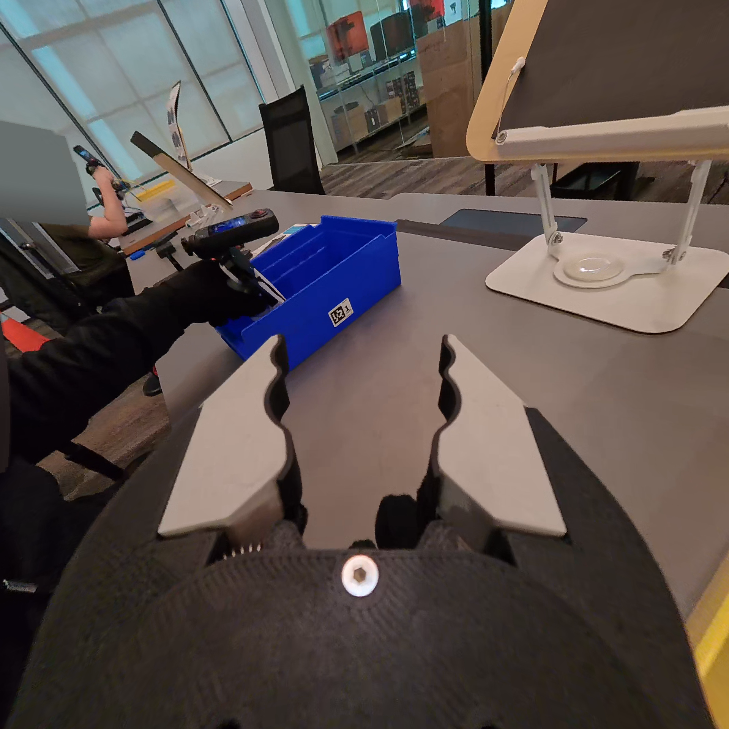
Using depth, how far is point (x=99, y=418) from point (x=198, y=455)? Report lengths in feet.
Just about 7.9 ft.

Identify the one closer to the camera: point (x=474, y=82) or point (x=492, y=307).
Point (x=492, y=307) is nearer the lens.

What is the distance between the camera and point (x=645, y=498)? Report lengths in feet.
0.7 ft, roughly.

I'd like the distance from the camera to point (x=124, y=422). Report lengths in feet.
Roughly 5.8 ft.

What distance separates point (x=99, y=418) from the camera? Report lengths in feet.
Roughly 6.1 ft.

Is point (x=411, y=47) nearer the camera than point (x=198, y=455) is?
no

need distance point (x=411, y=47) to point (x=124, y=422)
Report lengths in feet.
It's about 19.6 ft.

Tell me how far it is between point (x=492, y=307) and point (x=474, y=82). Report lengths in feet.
That's roughly 10.9 ft.

